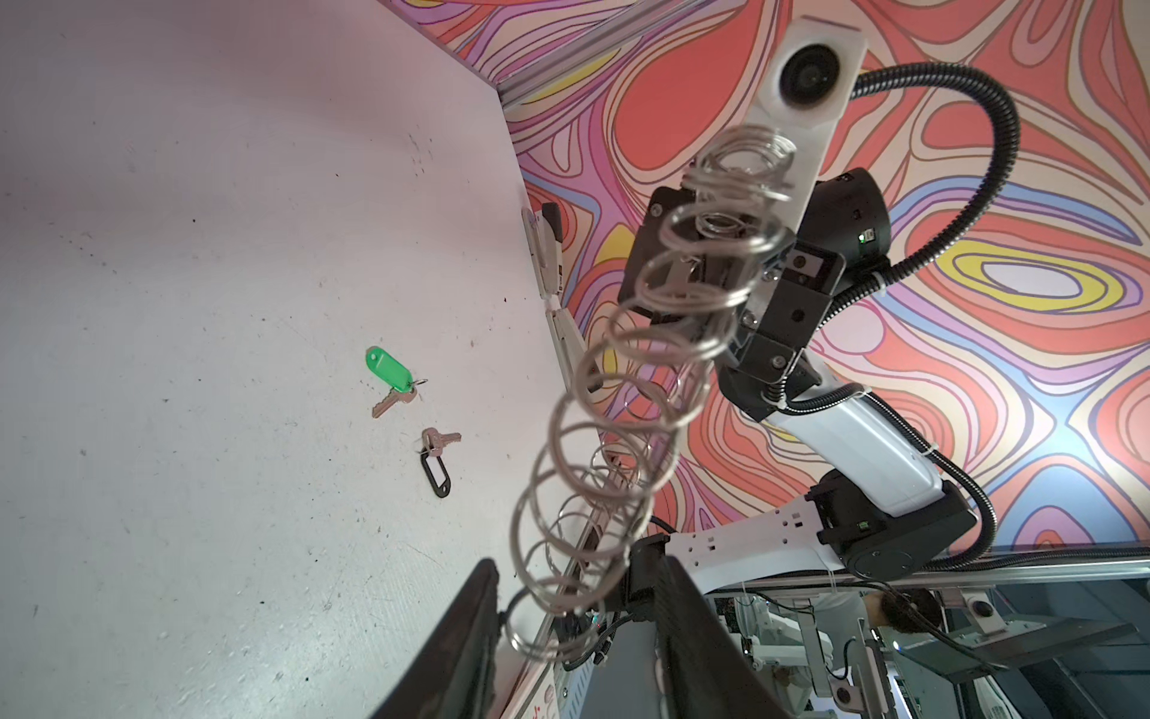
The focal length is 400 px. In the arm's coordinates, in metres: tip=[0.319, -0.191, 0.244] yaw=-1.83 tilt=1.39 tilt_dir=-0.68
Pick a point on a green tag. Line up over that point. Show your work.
Green tag: pixel (385, 368)
Where the gripper would land: (84, 626)
Gap right in the picture ≈ 0.095 m
Gap up in the picture ≈ 0.184 m
Picture right, in the arm's axes = (cos(yaw), sin(yaw)) = (cos(-1.83), sin(-1.83)) = (-0.256, -0.967)
Picture up, in the arm's axes = (-sin(yaw), cos(yaw)) = (0.967, -0.256)
Move = gap right × picture right + gap up × picture up = 0.095 × (-0.256, -0.967) + 0.184 × (0.967, -0.256) = (0.154, -0.139) m
Target = tip + move = (0.319, -0.191) + (0.154, -0.139) = (0.473, -0.330) m
Length of the move = √(0.154² + (-0.139)²) = 0.207 m
Lined up before moving (within 0.02 m)? 0.207 ≥ 0.02, so no
